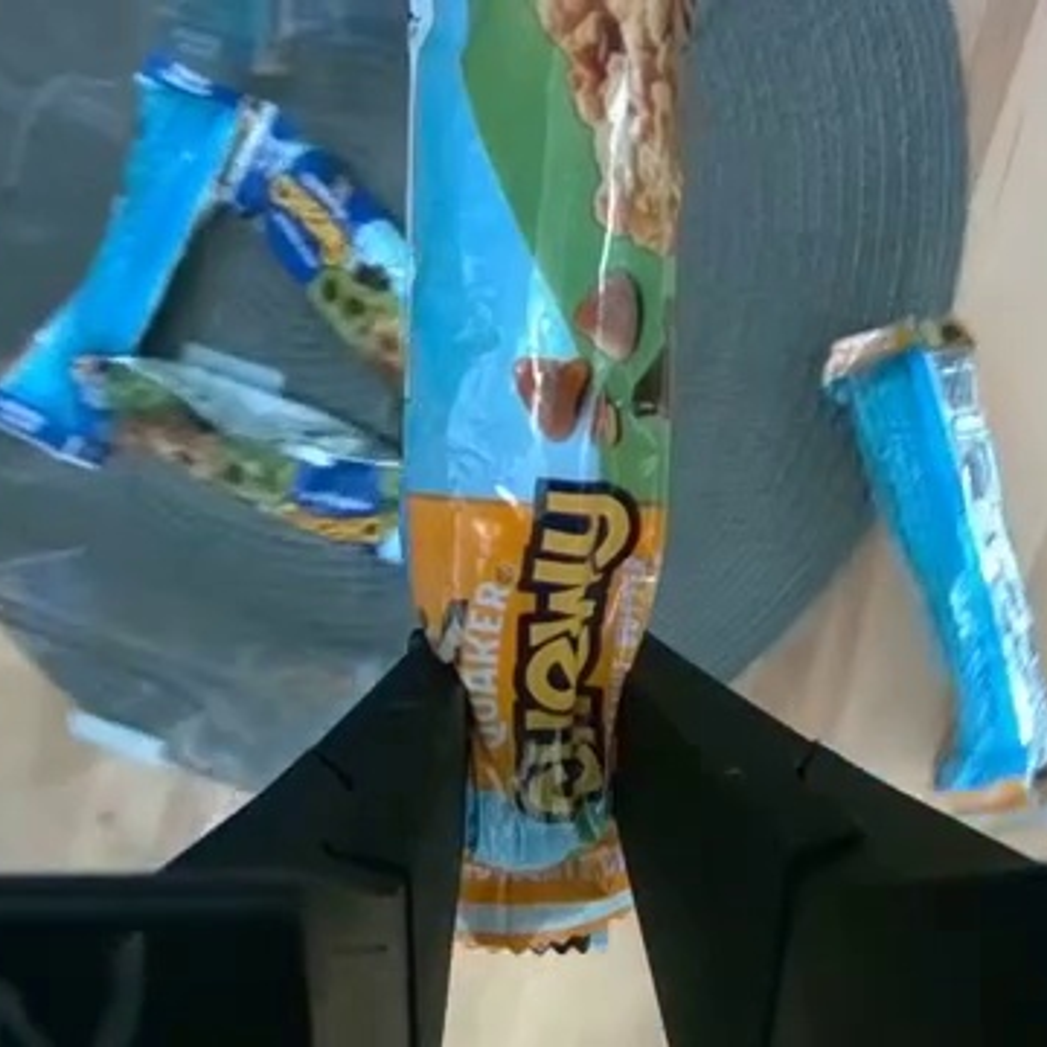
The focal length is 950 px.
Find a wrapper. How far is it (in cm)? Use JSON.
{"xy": [542, 149], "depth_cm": 8.3}
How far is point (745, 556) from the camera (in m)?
0.271
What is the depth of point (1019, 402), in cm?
25.0
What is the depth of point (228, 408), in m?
0.292
